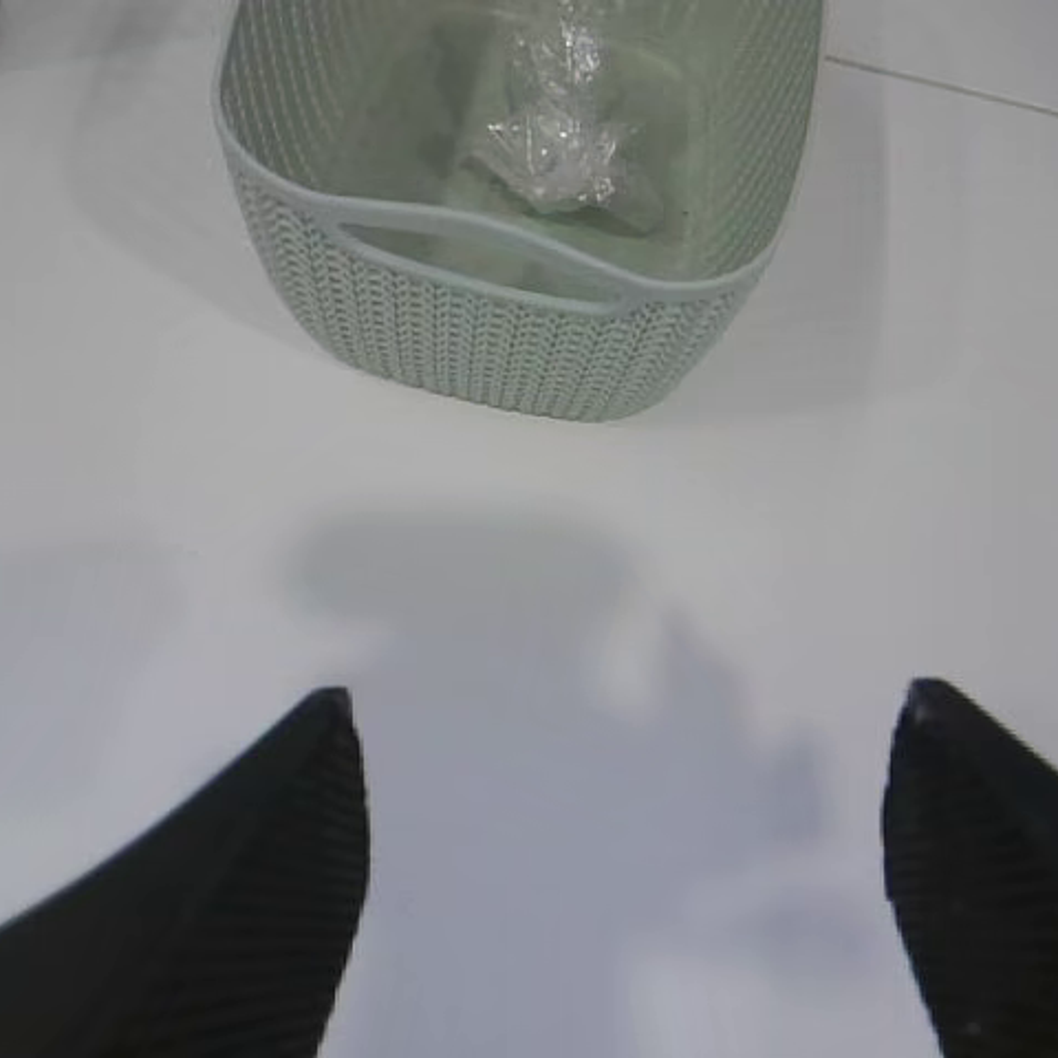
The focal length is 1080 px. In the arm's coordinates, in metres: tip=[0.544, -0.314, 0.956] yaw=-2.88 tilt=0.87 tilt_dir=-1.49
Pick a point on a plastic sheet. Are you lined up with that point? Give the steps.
Plastic sheet: at (560, 122)
Going straight down, the gripper lands at: (465, 863)
Error right in the image ≈ 0.017 m
Error up in the image ≈ 0.227 m
Image right, in the arm's axes = (cos(yaw), sin(yaw)) = (cos(-2.88), sin(-2.88)) = (-0.966, -0.259)
Image up, in the arm's axes = (-sin(yaw), cos(yaw)) = (0.259, -0.966)
Move = error right × image right + error up × image up = 0.017 × (-0.966, -0.259) + 0.227 × (0.259, -0.966) = (0.042, -0.224) m
Goal = tip + move = (0.544, -0.314) + (0.042, -0.224) = (0.586, -0.538) m
Length of the move = √(0.042² + (-0.224)²) = 0.228 m
Lined up (within 0.02 m)? 0.228 ≥ 0.02, so no
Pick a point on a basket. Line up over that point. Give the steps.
Basket: at (497, 331)
Going straight down, the gripper lands at: (465, 863)
Error right in the image ≈ -0.003 m
Error up in the image ≈ 0.131 m
Image right, in the arm's axes = (cos(yaw), sin(yaw)) = (cos(-2.88), sin(-2.88)) = (-0.966, -0.259)
Image up, in the arm's axes = (-sin(yaw), cos(yaw)) = (0.259, -0.966)
Move = error right × image right + error up × image up = -0.003 × (-0.966, -0.259) + 0.131 × (0.259, -0.966) = (0.037, -0.126) m
Goal = tip + move = (0.544, -0.314) + (0.037, -0.126) = (0.581, -0.440) m
Length of the move = √(0.037² + (-0.126)²) = 0.131 m
Lined up already (within 0.02 m)? 0.131 ≥ 0.02, so no
